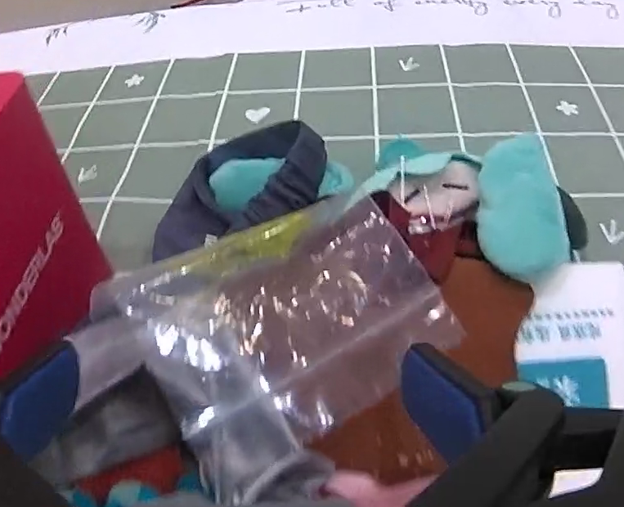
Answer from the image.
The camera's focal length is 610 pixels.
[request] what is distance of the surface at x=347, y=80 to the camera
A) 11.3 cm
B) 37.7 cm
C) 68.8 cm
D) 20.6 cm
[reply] B)
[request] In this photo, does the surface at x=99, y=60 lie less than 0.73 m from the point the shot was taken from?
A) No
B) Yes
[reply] B)
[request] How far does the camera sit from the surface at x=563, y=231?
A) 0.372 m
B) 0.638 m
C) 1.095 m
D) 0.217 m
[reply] D)
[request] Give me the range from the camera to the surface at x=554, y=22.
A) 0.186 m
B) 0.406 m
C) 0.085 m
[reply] B)
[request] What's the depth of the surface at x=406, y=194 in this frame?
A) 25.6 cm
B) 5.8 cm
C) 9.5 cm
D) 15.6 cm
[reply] A)
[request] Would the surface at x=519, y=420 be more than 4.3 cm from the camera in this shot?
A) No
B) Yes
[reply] B)
